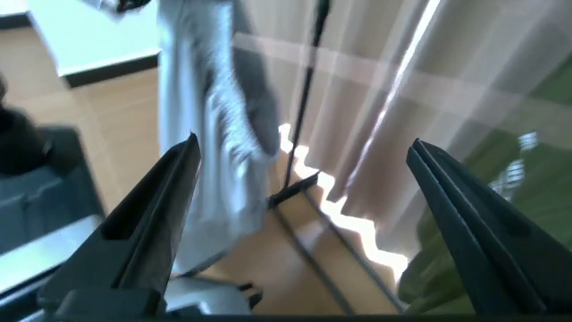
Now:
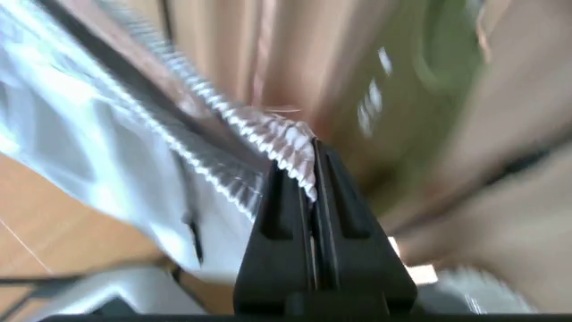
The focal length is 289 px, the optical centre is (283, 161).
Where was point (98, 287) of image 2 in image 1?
[186, 293]
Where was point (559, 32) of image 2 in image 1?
out of view
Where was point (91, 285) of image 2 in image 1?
[181, 289]
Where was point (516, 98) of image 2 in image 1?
out of view
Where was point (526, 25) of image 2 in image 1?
out of view
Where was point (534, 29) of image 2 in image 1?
out of view
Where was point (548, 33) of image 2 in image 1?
out of view
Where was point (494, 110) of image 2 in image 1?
out of view
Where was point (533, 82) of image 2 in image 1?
out of view
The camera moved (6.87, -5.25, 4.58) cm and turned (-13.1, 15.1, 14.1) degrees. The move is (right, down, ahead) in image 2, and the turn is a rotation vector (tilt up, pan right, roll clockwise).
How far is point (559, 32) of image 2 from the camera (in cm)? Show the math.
Same point in image 1: out of view, so can't triangulate
Depth by eye: about 39.9 cm
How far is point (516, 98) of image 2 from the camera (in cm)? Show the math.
Same point in image 1: out of view, so can't triangulate
Depth by eye: about 50.0 cm
